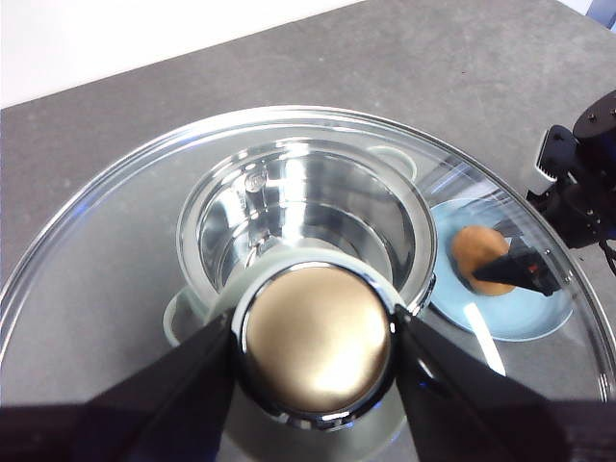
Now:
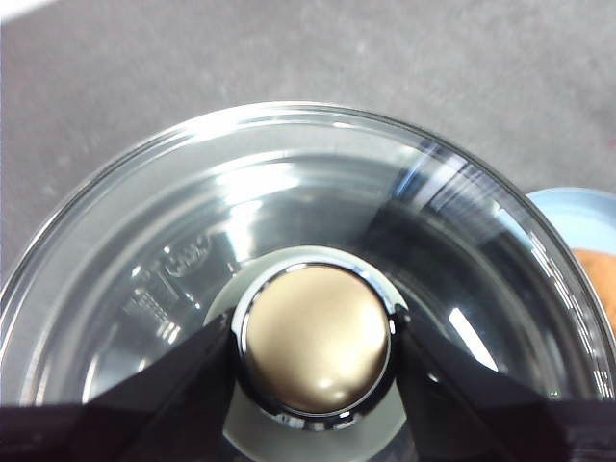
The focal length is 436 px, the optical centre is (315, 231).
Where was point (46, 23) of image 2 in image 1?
[182, 68]
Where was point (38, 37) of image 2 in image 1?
[176, 75]
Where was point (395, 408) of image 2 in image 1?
moved
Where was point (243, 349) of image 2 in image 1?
moved
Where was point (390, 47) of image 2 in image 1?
[397, 108]
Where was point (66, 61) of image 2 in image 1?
[192, 91]
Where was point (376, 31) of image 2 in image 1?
[390, 97]
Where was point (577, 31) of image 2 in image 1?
[528, 112]
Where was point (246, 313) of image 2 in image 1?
moved
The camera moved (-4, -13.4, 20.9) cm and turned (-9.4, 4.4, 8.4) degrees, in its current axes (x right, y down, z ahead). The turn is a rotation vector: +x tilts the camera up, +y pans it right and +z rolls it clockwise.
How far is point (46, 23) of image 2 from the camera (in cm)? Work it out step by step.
In image 1: (182, 68)
Lens distortion: small
Corrected for the turn = (182, 68) rotated by (9.4, -4.4, -8.4) degrees = (102, 1)
Disparity in x = 102 - 46 = 56 px
Pixels from centre = 102 - 315 = -213 px
Depth = (focal length × move right - pixels from centre × move ahead) / disparity = (436 × (-4) - (-213) × 20.9) / 56 = (-1744 - (-4451.7)) / 56 = 2707.7 / 56 = 48.4 cm
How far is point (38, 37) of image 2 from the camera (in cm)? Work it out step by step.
In image 1: (176, 75)
Lens distortion: small
Corrected for the turn = (176, 75) rotated by (9.4, -4.4, -8.4) degrees = (97, 10)
Disparity in x = 97 - 38 = 59 px
Pixels from centre = 97 - 315 = -218 px
Depth = (focal length × move right - pixels from centre × move ahead) / disparity = (436 × (-4) - (-218) × 20.9) / 59 = (-1744 - (-4556.2)) / 59 = 2812.2 / 59 = 47.7 cm
